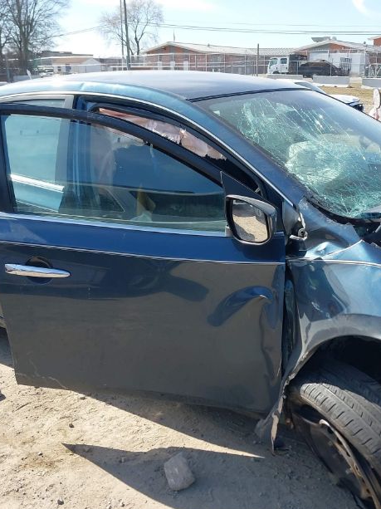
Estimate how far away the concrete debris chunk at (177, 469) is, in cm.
265.8
